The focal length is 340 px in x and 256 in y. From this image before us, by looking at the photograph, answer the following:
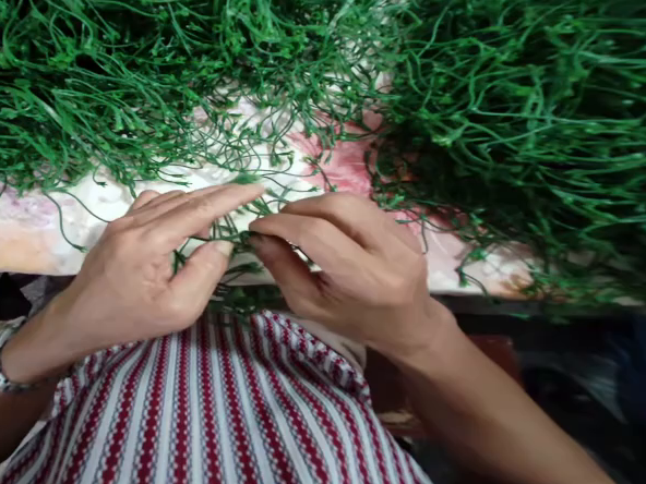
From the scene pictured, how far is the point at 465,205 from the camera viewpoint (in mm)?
323

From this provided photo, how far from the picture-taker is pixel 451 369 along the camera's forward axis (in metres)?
0.247

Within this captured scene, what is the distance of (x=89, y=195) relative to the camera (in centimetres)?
24.7

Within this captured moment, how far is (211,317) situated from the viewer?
0.366m

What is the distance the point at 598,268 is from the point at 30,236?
17.76 inches

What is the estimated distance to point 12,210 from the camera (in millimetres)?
227

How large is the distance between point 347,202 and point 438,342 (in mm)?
118

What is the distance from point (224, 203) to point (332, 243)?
0.053 meters

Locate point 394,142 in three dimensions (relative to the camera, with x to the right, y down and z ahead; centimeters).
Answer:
(6.3, -11.6, 33.1)

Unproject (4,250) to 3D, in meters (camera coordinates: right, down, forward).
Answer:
(-0.252, 0.020, 0.226)

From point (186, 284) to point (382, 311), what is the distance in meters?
0.086

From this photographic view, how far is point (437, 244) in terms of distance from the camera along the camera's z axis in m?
0.334

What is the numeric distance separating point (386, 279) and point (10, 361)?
0.645 ft

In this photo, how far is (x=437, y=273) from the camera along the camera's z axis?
32.9 cm

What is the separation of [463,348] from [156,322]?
0.590ft

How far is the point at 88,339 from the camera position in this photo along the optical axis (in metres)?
0.155

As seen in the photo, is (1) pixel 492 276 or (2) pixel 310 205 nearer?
(2) pixel 310 205

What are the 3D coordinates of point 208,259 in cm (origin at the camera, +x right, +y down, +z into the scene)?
(-5.4, 1.3, 17.0)

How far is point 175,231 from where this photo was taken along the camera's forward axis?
149 millimetres
